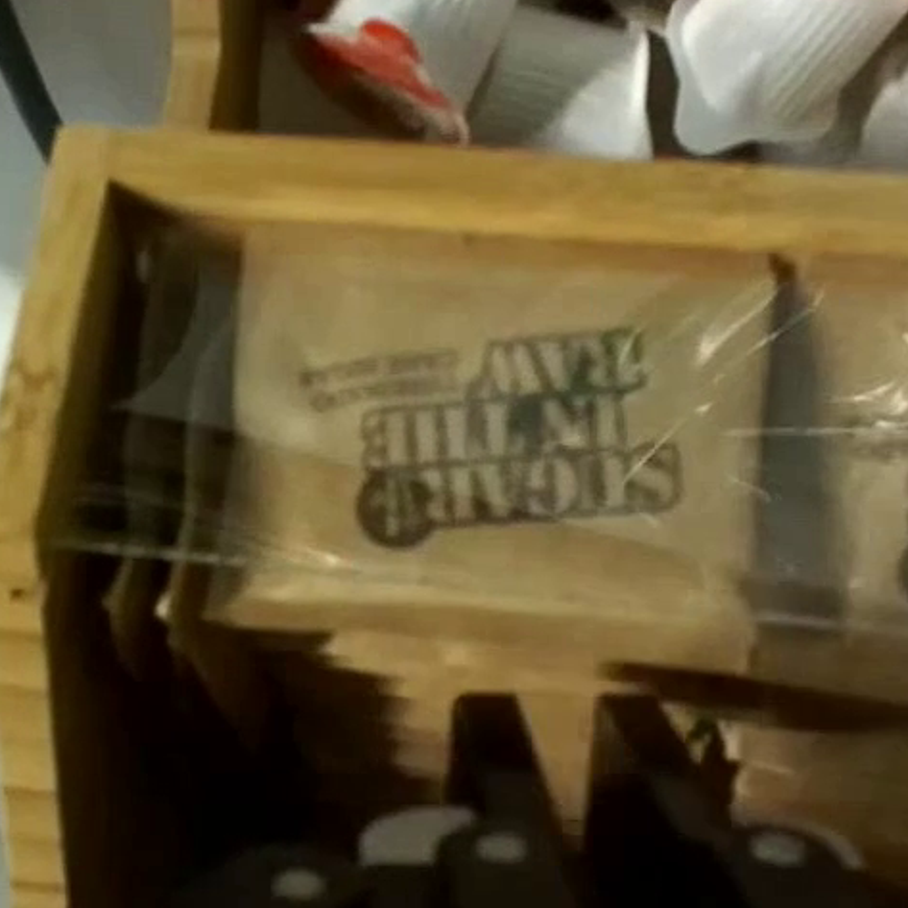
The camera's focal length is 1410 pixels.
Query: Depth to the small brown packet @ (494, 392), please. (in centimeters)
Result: 16.3 centimeters.
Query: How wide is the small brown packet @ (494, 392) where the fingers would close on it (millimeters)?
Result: Close to 59 millimeters.
